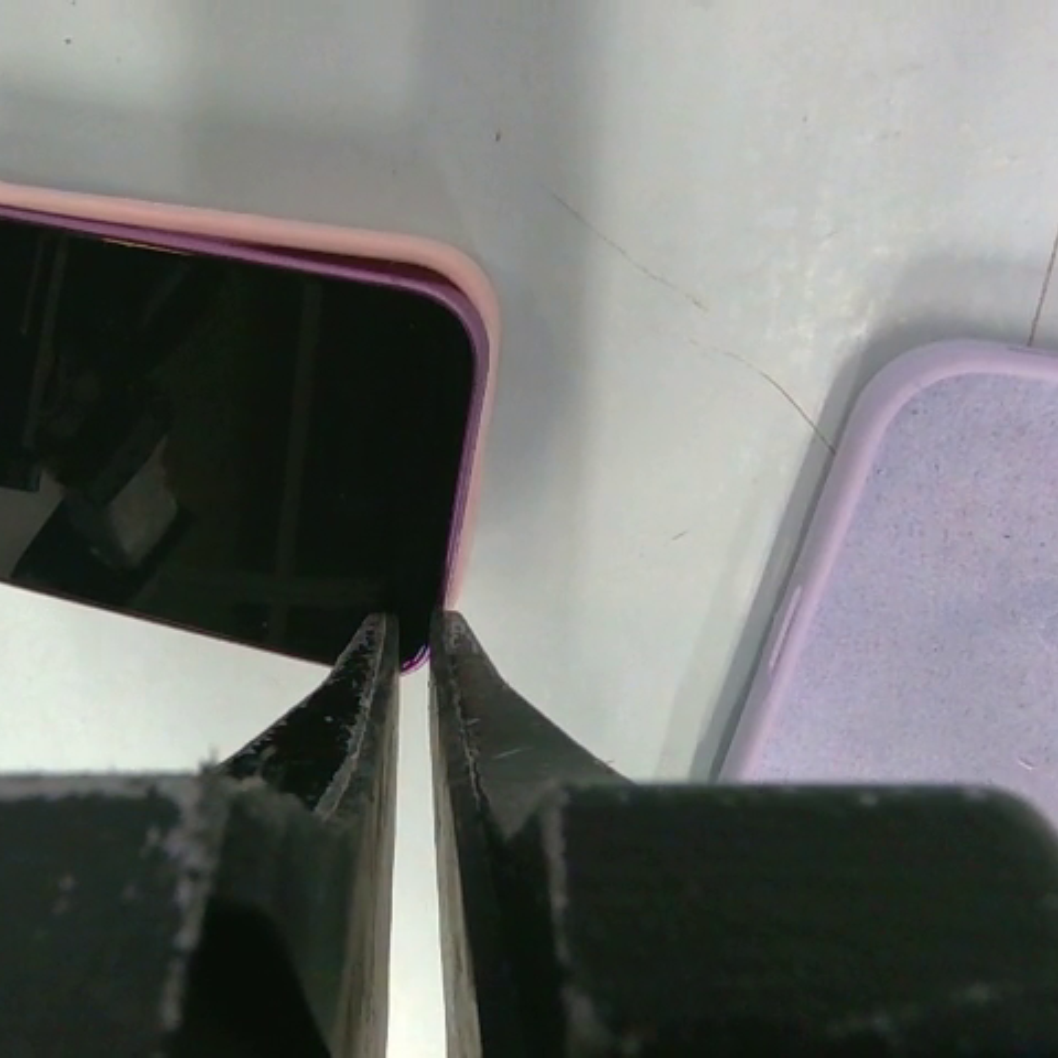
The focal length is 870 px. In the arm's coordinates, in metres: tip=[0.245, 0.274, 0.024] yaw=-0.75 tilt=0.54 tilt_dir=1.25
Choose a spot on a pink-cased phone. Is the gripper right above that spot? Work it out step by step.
Pink-cased phone: at (406, 263)
Where the gripper would land: (437, 587)
Gap right in the image ≈ -0.004 m
Gap up in the image ≈ 0.060 m
Image right, in the arm's axes = (cos(yaw), sin(yaw)) = (cos(-0.75), sin(-0.75)) = (0.732, -0.682)
Image up, in the arm's axes = (-sin(yaw), cos(yaw)) = (0.682, 0.732)
Move = gap right * image right + gap up * image up = -0.004 * (0.732, -0.682) + 0.060 * (0.682, 0.732) = (0.038, 0.047) m
New position = tip + move = (0.245, 0.274) + (0.038, 0.047) = (0.283, 0.321) m
Length of the move = sqrt(0.038^2 + 0.047^2) = 0.060 m
Lined up (within 0.02 m)? 0.060 >= 0.02, so no
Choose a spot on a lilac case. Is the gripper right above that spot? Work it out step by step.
Lilac case: at (942, 649)
Where the gripper would land: (437, 587)
Gap right in the image ≈ 0.089 m
Gap up in the image ≈ -0.002 m
Image right, in the arm's axes = (cos(yaw), sin(yaw)) = (cos(-0.75), sin(-0.75)) = (0.732, -0.682)
Image up, in the arm's axes = (-sin(yaw), cos(yaw)) = (0.682, 0.732)
Move = gap right * image right + gap up * image up = 0.089 * (0.732, -0.682) + (-0.002) * (0.682, 0.732) = (0.064, -0.062) m
New position = tip + move = (0.245, 0.274) + (0.064, -0.062) = (0.309, 0.212) m
Length of the move = sqrt(0.064^2 + (-0.062)^2) = 0.089 m
Lined up (within 0.02 m)? 0.089 >= 0.02, so no
